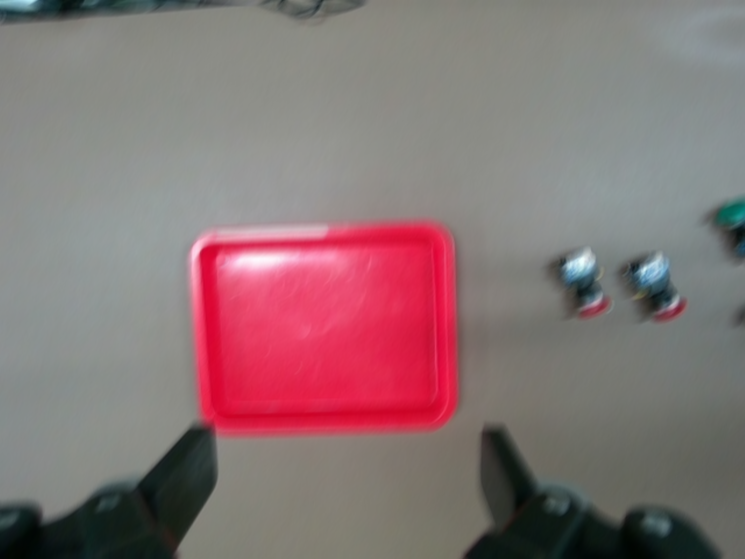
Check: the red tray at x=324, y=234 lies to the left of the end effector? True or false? true
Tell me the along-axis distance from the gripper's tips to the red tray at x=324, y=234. about 411 millimetres
